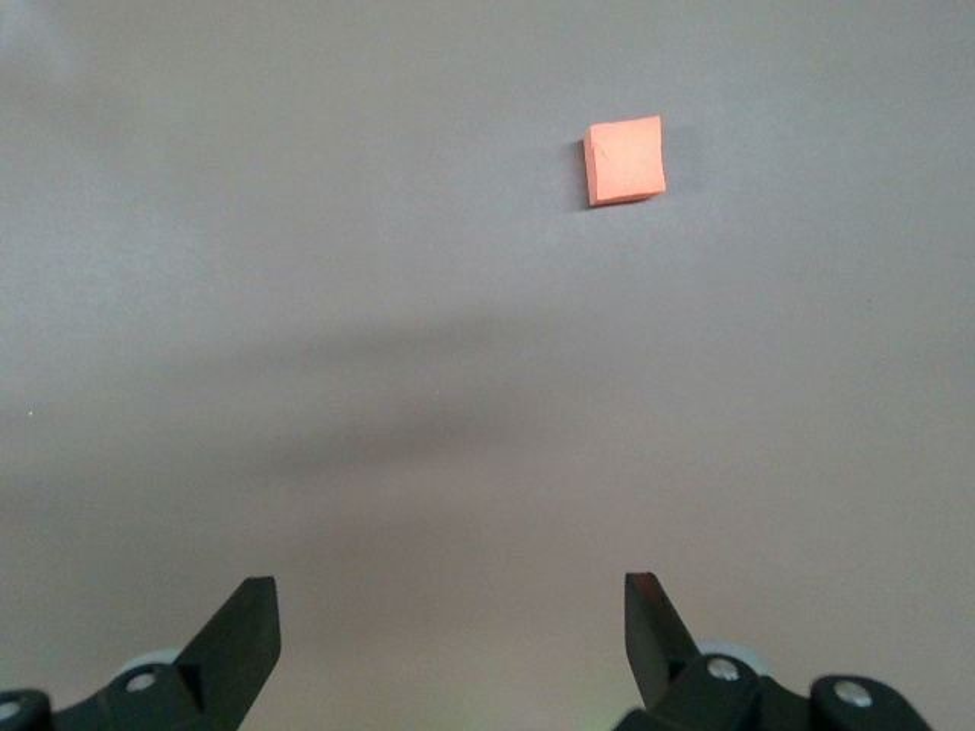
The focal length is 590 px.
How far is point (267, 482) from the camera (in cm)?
63.1
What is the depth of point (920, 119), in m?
0.53
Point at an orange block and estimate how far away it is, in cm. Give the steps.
Pixel: (625, 159)
Opposite edges: (621, 122), (628, 199)
Size in pixels = sqrt((628 - 621)^2 + (199 - 122)^2) = 77 px
Actual size: about 6.7 cm
Depth = focal length * actual size / size in pixels = 590 * 6.7 / 77 = 51.3 cm
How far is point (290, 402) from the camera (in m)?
0.62
